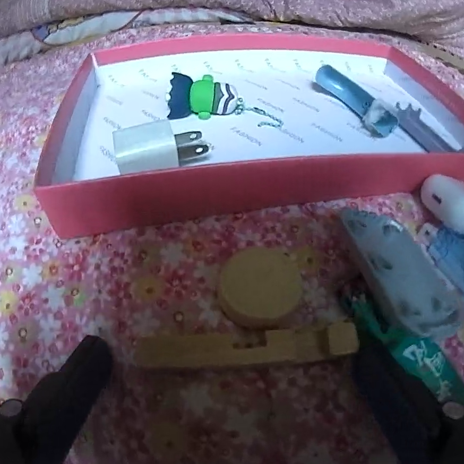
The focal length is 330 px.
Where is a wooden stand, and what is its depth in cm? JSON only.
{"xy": [244, 350], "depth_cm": 10.4}
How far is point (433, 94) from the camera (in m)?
0.216
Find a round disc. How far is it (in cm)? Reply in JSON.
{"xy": [261, 287], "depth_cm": 11.6}
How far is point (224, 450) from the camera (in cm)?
9.2
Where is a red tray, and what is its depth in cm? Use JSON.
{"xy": [191, 206], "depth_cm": 14.0}
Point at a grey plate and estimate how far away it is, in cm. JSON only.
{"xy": [398, 275], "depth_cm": 11.1}
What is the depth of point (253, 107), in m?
0.203
